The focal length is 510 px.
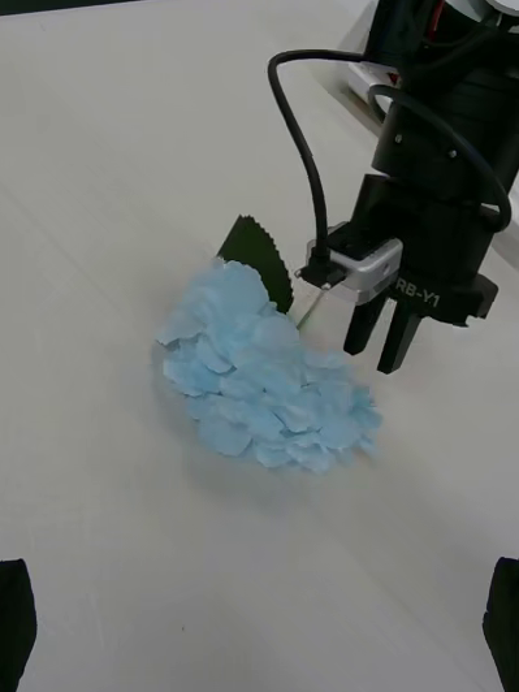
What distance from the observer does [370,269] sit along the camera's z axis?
26.7cm

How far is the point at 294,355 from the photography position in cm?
36.6

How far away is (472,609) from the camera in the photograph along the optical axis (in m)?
0.387

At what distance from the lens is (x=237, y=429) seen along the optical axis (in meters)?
0.361

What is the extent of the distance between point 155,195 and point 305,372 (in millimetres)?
207

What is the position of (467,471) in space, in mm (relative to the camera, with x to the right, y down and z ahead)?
(183, 110, 451)

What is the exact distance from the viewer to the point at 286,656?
1.028 feet

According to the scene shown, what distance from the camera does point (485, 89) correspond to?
0.868 ft

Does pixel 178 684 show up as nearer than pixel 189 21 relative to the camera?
Yes

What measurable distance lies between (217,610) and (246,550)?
0.127 feet

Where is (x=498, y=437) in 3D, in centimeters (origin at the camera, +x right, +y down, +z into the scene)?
(23.0, 8.8, 49.0)

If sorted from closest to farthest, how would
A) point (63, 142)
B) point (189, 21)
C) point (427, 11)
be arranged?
1. point (427, 11)
2. point (63, 142)
3. point (189, 21)

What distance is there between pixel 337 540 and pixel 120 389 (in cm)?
18.4

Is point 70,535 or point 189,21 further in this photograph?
point 189,21

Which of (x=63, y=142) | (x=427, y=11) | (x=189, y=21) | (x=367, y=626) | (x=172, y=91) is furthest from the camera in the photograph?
(x=189, y=21)

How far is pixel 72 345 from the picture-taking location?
13.56 inches

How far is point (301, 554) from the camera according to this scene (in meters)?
0.347

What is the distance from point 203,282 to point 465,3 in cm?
22.8

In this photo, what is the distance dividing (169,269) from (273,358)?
0.397 feet

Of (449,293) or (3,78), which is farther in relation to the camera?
(3,78)

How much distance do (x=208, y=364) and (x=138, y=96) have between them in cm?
30.8

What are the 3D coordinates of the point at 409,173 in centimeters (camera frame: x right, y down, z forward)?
(8.8, -10.2, 29.5)

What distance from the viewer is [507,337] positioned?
0.578 metres
